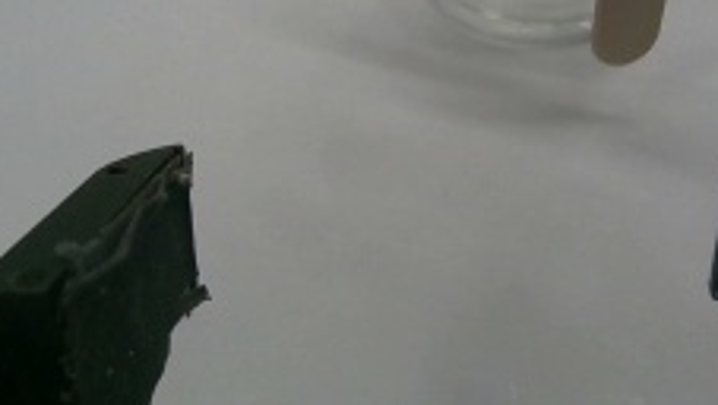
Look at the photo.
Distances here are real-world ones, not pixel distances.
Can you measure point x=637, y=365 to point x=586, y=11?
Answer:
Around 4.6 in
How far off is point x=273, y=207 from whoever took this picture?
Answer:
Around 7.3 in
For this image, is point x=637, y=365 less than 10 in away from the camera? Answer yes or no.
Answer:
Yes
Let me know the depth of point x=273, y=4.
Answer:
Around 9.5 in
How far is point x=17, y=162 away from point x=273, y=207?
Answer:
Around 3.2 in
How much distance lies between point x=99, y=128 and point x=273, y=4, point to point?
Answer:
Around 2.9 in
